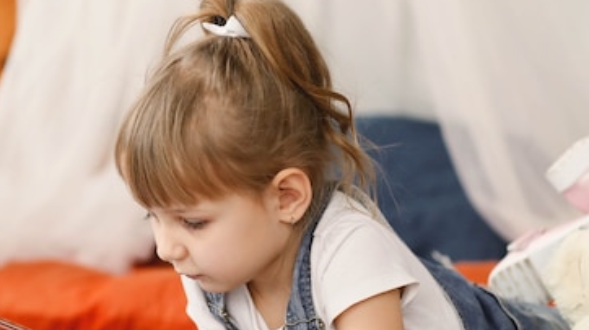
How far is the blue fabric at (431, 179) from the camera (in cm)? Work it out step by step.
Edges: (379, 116), (463, 261)
Actual size ≈ 29.7 cm
Apparent size = sqrt((463 - 379)^2 + (261 - 116)^2) = 168 px
Focal length ≈ 1340 px
Depth = focal length * actual size / apparent size = 1340 * 29.7 / 168 = 236.9 cm
